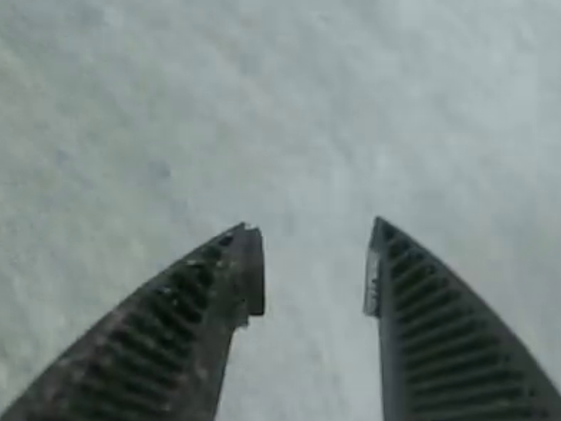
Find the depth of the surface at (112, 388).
That's 9.2cm.

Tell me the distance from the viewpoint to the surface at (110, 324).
Approximately 10.1cm.

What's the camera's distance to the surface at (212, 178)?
About 23.0cm.

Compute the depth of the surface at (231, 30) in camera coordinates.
About 21.9cm from the camera.

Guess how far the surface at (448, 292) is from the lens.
10.9cm, roughly.

